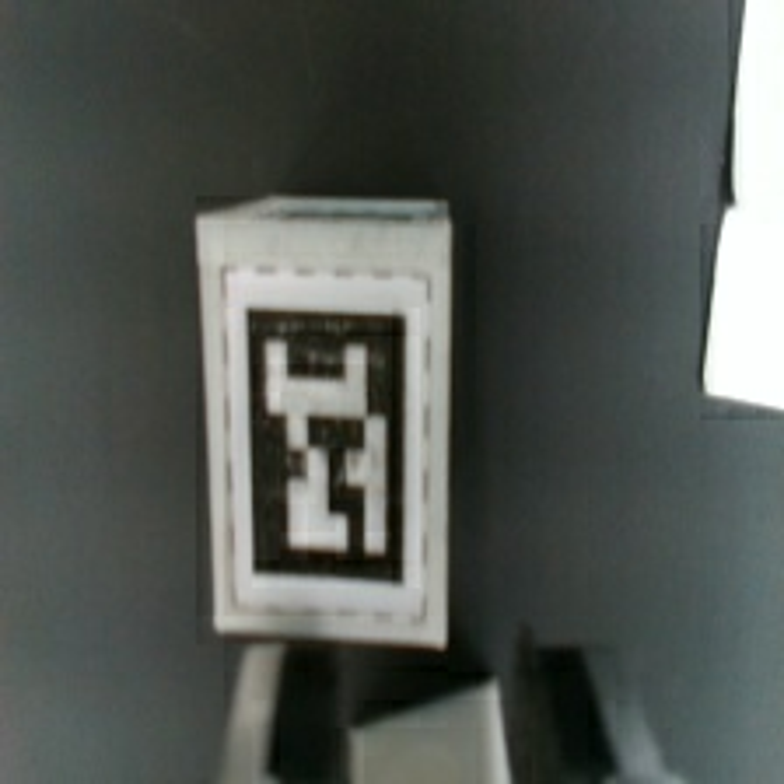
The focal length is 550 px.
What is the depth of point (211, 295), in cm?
6.8
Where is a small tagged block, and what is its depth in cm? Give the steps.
Position in the image: (323, 323)
Edges: (208, 423), (446, 423)
Size in pixels = 446 - 208 = 238 px
Real size: about 3.0 cm
Distance from the camera = focal length * real size / size in pixels = 550 * 3.0 / 238 = 6.9 cm
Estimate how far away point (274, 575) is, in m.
0.072
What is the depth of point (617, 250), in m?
0.092
